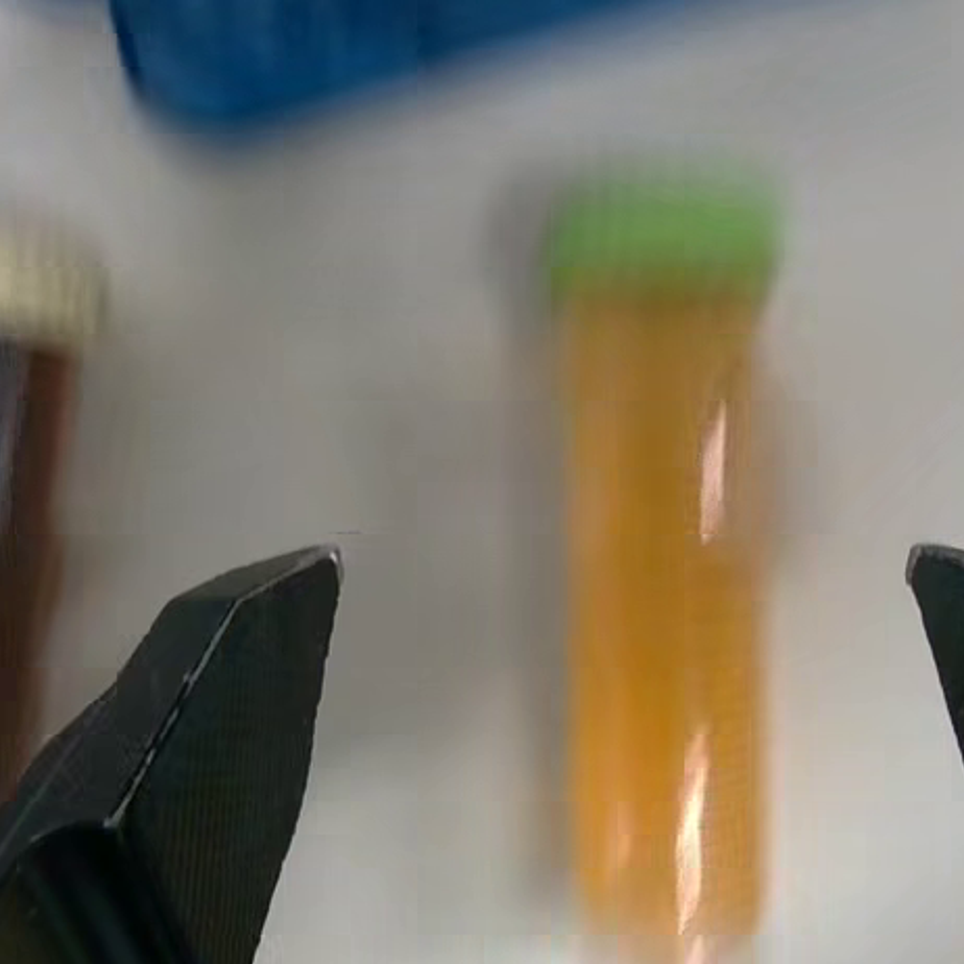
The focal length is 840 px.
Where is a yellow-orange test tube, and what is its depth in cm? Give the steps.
Position in the image: (660, 261)
Opposite edges: (570, 589), (762, 589)
Span in the image = 762 - 570 = 192 px
Real span ~ 3.0 cm
Distance = focal length * real span / span in the image = 840 * 3.0 / 192 = 13.1 cm
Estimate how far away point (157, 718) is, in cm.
6.2
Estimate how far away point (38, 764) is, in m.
0.062
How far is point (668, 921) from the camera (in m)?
0.130
